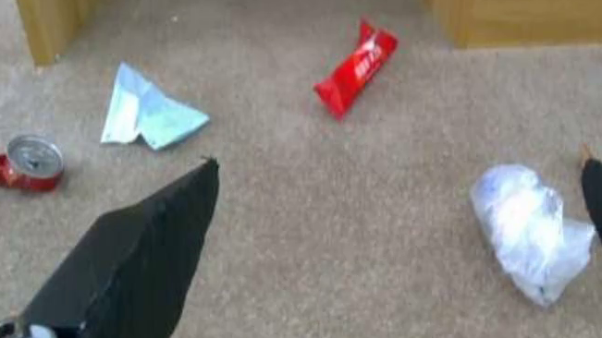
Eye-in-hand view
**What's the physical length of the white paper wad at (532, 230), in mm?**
About 127 millimetres, I think.

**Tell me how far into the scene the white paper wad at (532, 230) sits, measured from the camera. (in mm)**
It's roughly 405 millimetres from the lens.

